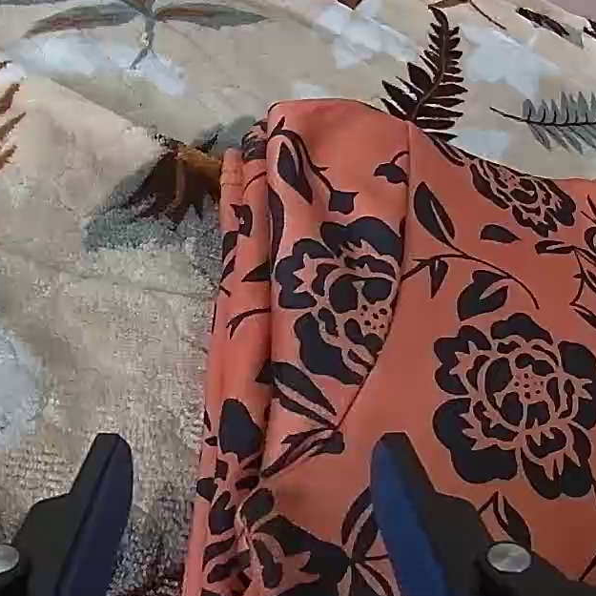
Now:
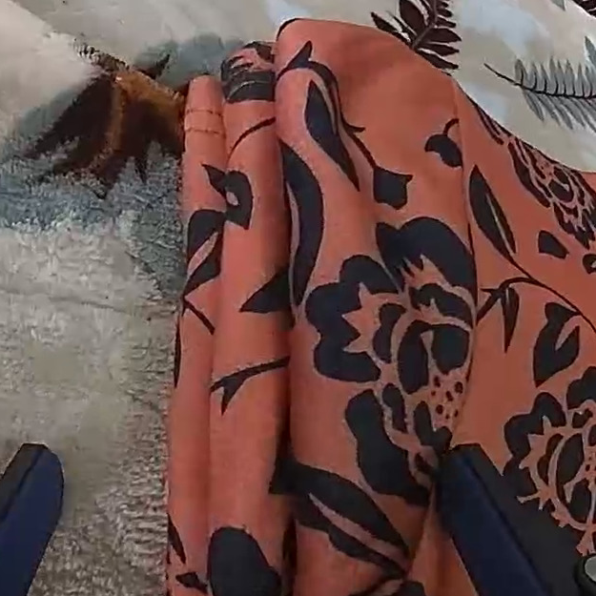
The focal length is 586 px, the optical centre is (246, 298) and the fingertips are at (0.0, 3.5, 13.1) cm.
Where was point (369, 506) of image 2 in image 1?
[306, 382]
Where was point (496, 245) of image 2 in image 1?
[433, 233]
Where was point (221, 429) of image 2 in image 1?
[230, 347]
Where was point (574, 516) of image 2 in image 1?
[506, 418]
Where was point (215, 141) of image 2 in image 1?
[237, 189]
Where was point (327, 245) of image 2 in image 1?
[286, 236]
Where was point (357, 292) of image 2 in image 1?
[302, 259]
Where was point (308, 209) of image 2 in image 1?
[278, 219]
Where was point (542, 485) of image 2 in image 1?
[472, 389]
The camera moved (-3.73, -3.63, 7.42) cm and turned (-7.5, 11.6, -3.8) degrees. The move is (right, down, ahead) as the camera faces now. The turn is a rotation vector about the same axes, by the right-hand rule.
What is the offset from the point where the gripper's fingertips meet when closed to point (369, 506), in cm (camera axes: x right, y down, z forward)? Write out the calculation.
Match in image 1: (306, 382)
Lens distortion: significant, but it mostly cancels in the depth
Corrected for the turn = (306, 382) rotated by (7.5, -11.6, 3.8) degrees = (184, 304)
Disparity in y = 304 - 506 = -202 px
Pixels from centre = 304 - 298 = 6 px
Depth = (focal length · move down - pixels from centre · move ahead) / disparity = (586 · (-3.63) - 6 · 7.42) / (-202) = (-2127.18 - 44.52) / (-202) = -2171.7 / (-202) = 10.8 cm
Right of the camera ≈ 2.4 cm
Down from the camera ≈ 4.0 cm
From the fingertips = (right, down, depth) - fingertips = (2.4, 4.0, 10.8) - (0.0, 3.5, 13.1) = (2.4, 0.5, -2.3) cm
Between the fingers? maybe
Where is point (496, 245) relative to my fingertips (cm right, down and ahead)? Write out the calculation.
Match in image 1: (433, 233)
Lens distortion: significant, but it mostly cancels in the depth
Corrected for the turn = (433, 233) rotated by (7.5, -11.6, 3.8) degrees = (317, 167)
Disparity in x = 317 - 496 = -179 px
Pixels from centre = 317 - 246 = 71 px
Depth = (focal length · move right - pixels from centre · move ahead) / disparity = (586 · (-3.73) - 71 · 7.42) / (-179) = (-2185.78 - 526.82) / (-179) = -2712.6 / (-179) = 15.2 cm
Right of the camera ≈ 6.9 cm
Down from the camera ≈ -1.5 cm
From the fingertips = (right, down, depth) - fingertips = (6.9, -1.5, 15.2) - (0.0, 3.5, 13.1) = (6.9, -5.0, 2.1) cm
Between the fingers? no
